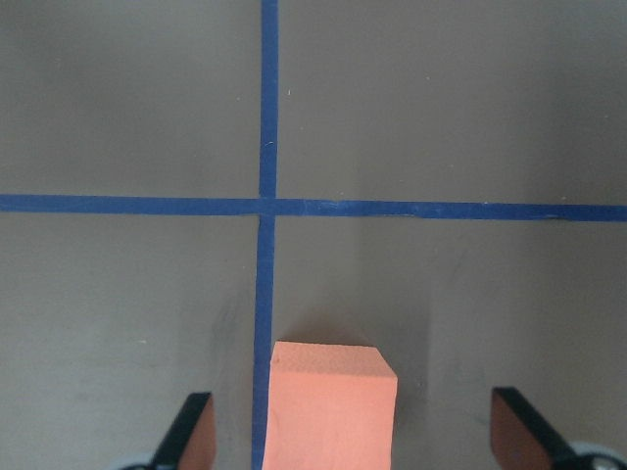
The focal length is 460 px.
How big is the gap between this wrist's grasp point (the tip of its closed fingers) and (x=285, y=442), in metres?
0.065

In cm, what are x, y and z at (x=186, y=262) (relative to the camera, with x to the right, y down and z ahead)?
(-7.4, 1.5, 26.1)

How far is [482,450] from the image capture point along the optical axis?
0.266m

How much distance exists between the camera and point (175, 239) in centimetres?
26.1

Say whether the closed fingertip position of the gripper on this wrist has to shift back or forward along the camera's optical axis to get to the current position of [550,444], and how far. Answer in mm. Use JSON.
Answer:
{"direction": "back", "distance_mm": 50}

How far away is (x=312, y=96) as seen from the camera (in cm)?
26.4

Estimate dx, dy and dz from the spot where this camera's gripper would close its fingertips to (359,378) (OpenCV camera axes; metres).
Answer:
(0.008, 0.007, 0.048)

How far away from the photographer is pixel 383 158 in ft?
0.873

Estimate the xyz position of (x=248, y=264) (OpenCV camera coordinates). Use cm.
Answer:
(-3.8, 1.6, 26.2)

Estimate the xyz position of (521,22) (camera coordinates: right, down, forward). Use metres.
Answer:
(0.123, -0.127, 0.268)

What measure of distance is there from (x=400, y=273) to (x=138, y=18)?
0.212 metres

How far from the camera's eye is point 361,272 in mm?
265

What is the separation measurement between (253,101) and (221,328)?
0.132 meters

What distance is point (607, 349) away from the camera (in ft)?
0.885

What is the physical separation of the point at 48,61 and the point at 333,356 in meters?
0.232

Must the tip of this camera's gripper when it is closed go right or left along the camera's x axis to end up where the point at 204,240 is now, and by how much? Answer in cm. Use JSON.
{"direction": "left", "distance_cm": 7.6}

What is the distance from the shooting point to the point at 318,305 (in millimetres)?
263

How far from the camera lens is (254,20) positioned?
0.263 meters

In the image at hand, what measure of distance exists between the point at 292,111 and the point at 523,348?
0.638 ft

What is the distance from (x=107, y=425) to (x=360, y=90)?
0.241 m

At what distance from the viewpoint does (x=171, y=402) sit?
25.9 centimetres

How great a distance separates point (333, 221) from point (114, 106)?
0.467ft
